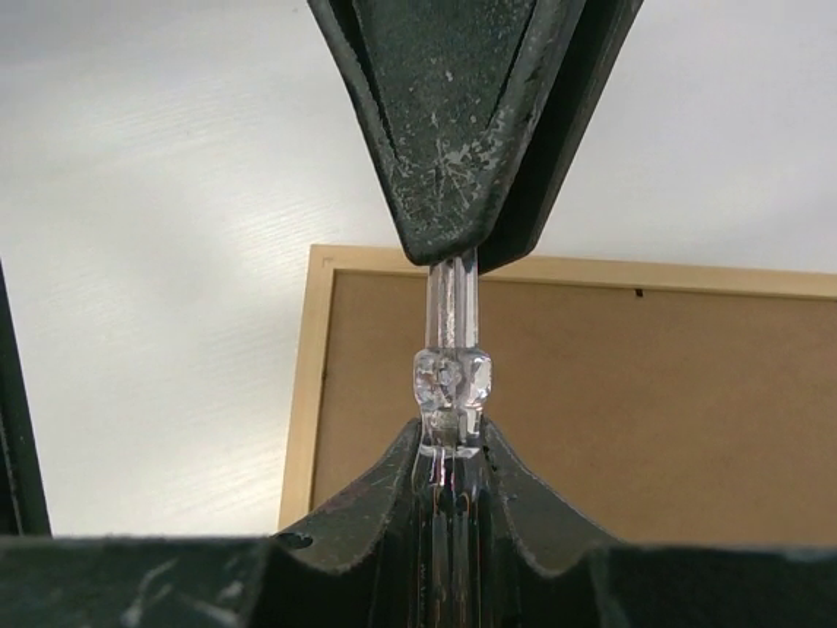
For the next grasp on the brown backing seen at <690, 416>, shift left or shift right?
right
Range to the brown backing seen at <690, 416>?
approximately 34.4 cm
